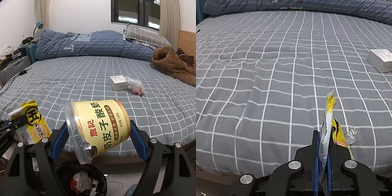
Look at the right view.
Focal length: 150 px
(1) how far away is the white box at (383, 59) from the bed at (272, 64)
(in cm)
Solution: Somewhere around 29.7 centimeters.
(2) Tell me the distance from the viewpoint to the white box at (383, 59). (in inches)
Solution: Close to 14.1 inches.
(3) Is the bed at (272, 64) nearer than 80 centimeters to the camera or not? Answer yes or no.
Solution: Yes
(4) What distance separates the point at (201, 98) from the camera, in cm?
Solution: Close to 29.9 centimeters.
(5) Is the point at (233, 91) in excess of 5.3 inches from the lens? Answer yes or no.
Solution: Yes
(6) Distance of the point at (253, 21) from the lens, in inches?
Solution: The camera is 29.1 inches from the point at (253, 21).
